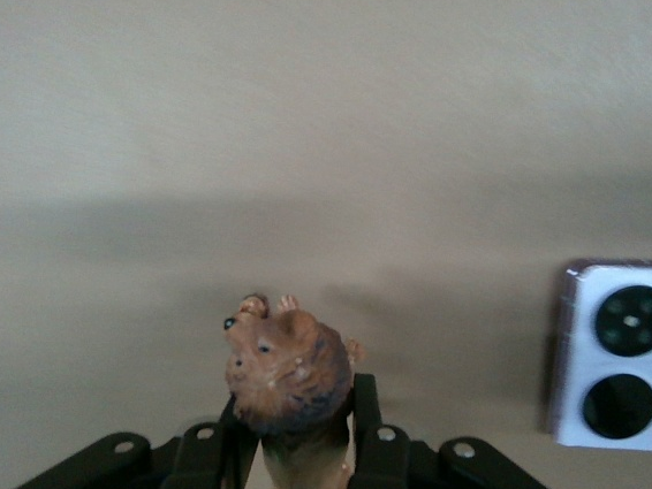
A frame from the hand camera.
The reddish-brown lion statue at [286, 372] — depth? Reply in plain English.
Somewhere near 11.3 cm.
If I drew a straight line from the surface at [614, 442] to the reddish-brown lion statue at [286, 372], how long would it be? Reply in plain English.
17.0 cm
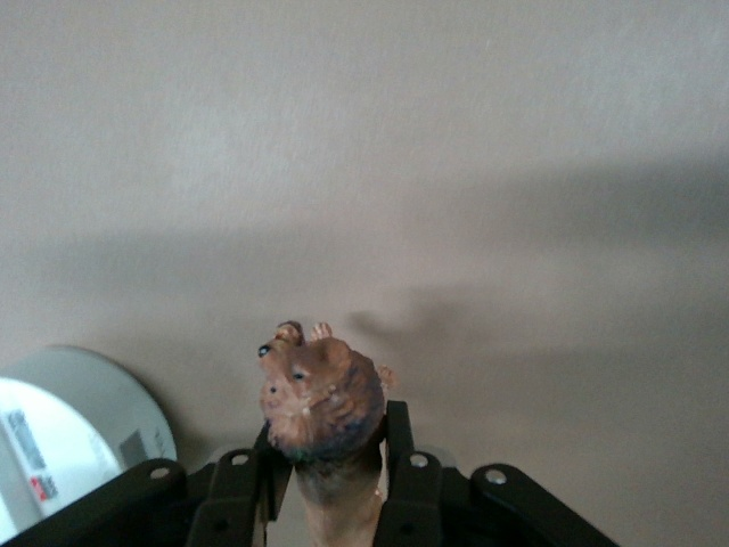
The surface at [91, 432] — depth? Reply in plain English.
Somewhere near 20.1 cm.
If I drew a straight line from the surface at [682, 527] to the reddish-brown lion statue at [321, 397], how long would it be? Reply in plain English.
19.4 cm
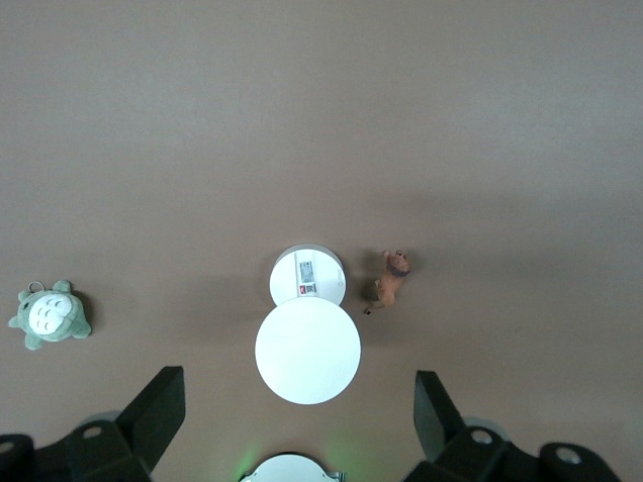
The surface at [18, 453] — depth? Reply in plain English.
Somewhere near 9.8 cm.
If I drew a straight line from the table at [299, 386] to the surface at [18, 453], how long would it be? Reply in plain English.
34.6 cm
